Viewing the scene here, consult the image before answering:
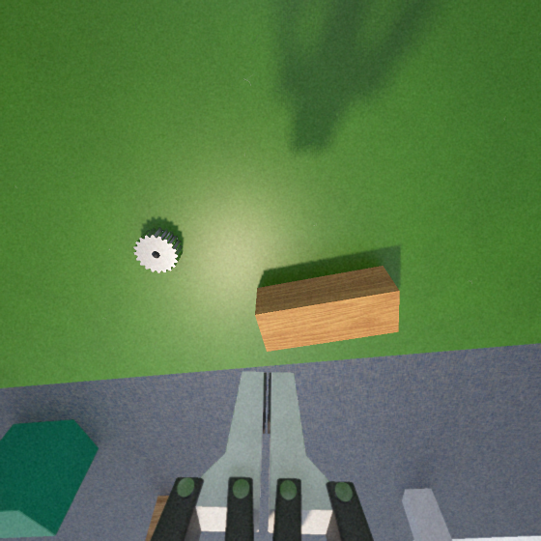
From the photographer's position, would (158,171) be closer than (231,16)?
No

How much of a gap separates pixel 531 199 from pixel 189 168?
0.818 feet

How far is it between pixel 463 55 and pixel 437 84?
18 mm

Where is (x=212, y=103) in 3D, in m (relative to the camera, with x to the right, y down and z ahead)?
(-0.037, -0.104, 0.175)

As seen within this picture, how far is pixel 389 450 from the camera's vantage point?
2208 millimetres

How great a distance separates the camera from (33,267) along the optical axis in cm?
23.9

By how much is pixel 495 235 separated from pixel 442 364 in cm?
179.3

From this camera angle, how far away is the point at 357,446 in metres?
2.180

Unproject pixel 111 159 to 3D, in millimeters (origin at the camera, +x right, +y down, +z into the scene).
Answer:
(-109, -76, 193)

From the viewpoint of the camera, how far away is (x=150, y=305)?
0.853 ft

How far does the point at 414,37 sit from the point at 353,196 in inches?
3.66

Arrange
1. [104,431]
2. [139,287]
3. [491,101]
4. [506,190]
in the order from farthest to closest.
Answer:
[104,431]
[139,287]
[506,190]
[491,101]

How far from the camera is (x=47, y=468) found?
1.759 metres

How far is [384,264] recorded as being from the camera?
9.26 inches

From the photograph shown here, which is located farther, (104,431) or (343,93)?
(104,431)

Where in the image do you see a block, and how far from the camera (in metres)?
[327, 308], 0.214 metres

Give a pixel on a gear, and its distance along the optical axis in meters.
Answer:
(161, 244), 0.210 meters

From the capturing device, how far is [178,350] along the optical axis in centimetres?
29.1

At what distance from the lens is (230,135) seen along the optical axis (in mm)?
185
